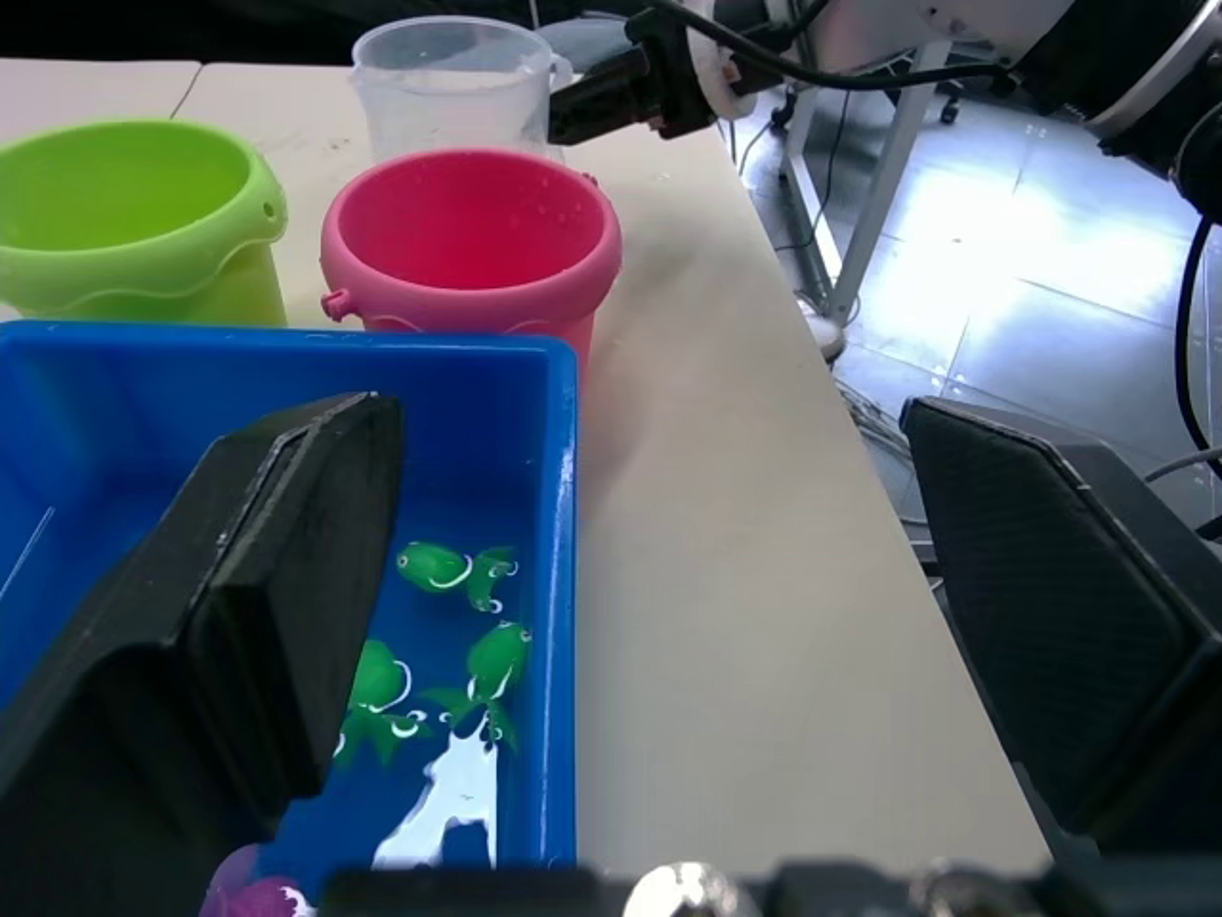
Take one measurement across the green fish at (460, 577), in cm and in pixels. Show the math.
Physical size ~ 3.3 cm
Opposite edges: (401, 574), (498, 580)
Size in the image = sqrt((498 - 401)**2 + (580 - 574)**2) = 97 px
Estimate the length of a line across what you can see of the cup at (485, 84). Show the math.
Physical size ~ 10.8 cm
Opposite edges: (358, 91), (570, 81)
Size in the image = sqrt((570 - 358)**2 + (91 - 81)**2) = 212 px
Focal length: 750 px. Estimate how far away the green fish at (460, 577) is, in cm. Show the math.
Depth = focal length * physical size / size in the image = 750 * 3.3 / 97 = 25.5 cm
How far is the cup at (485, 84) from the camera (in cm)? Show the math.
Depth = focal length * physical size / size in the image = 750 * 10.8 / 212 = 38.2 cm
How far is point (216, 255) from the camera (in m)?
0.266
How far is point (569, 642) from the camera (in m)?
0.187
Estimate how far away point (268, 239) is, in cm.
28.7
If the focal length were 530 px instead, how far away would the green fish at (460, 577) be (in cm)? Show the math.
Depth = focal length * physical size / size in the image = 530 * 3.3 / 97 = 18.0 cm
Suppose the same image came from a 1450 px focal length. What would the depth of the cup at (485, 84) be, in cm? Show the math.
Depth = focal length * physical size / size in the image = 1450 * 10.8 / 212 = 73.9 cm
